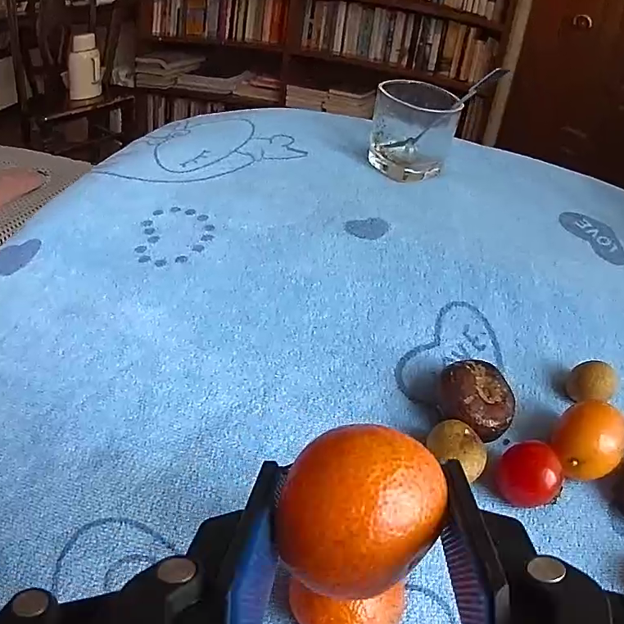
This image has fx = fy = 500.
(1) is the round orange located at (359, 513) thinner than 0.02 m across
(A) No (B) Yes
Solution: A
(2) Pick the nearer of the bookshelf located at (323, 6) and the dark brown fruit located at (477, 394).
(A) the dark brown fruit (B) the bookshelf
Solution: A
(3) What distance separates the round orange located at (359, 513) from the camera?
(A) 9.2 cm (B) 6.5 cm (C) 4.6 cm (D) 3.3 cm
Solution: A
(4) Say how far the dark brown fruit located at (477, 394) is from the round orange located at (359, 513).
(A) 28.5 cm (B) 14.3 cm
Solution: B
